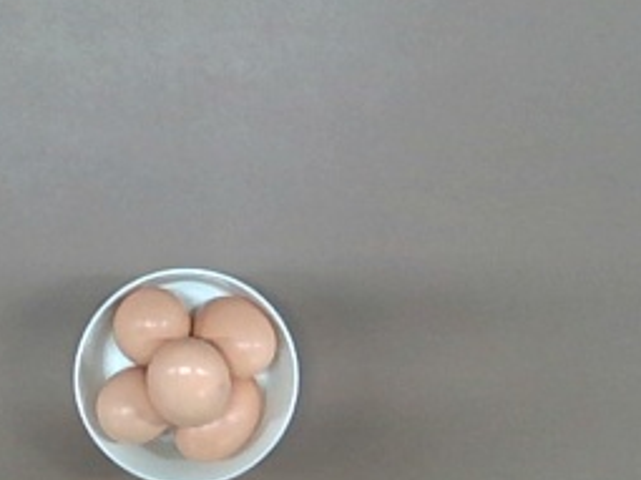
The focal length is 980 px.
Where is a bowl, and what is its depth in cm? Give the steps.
Pixel: (152, 461)
Edge pixels: (74, 378), (297, 378)
Size in the image = 297 - 74 = 223 px
Real size: about 12.1 cm
Distance from the camera = focal length * real size / size in the image = 980 * 12.1 / 223 = 53.2 cm
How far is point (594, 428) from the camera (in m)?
0.574
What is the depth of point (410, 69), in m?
0.545
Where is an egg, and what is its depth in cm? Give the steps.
Pixel: (187, 378)
Edge pixels: (188, 338), (188, 425)
Size in the image = 425 - 338 = 87 px
Real size: about 4.6 cm
Distance from the camera = focal length * real size / size in the image = 980 * 4.6 / 87 = 51.8 cm
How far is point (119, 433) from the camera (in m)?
0.517
